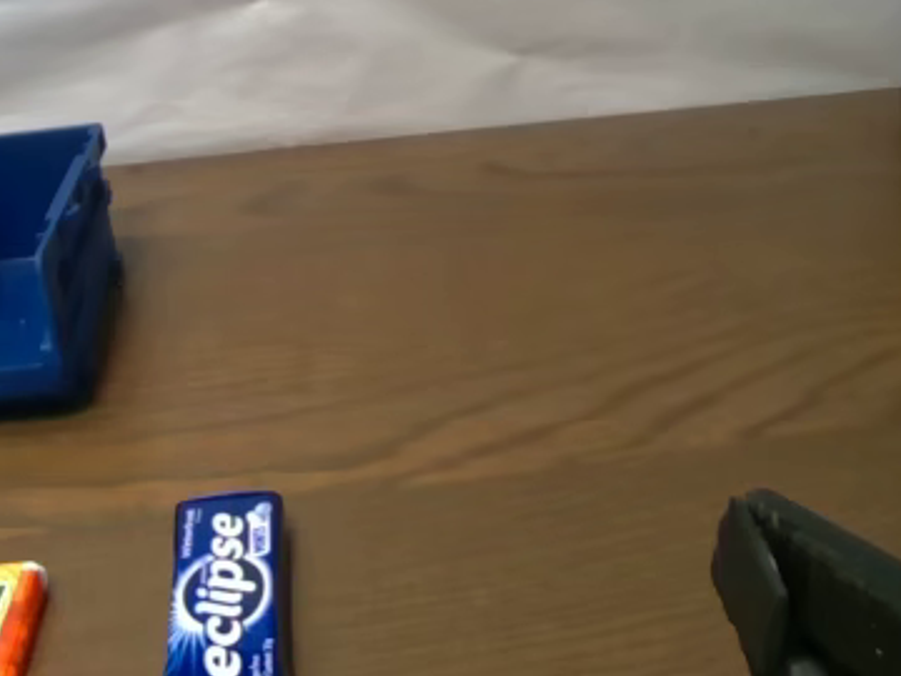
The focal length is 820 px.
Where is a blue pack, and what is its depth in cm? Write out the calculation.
Pixel: (229, 617)
Endpoints: (173, 585), (284, 585)
Size in the image = 284 - 173 = 111 px
Real size: about 3.5 cm
Depth = focal length * real size / size in the image = 820 * 3.5 / 111 = 25.9 cm
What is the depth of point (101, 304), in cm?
42.9
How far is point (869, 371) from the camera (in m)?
0.371
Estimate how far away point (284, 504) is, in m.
0.324
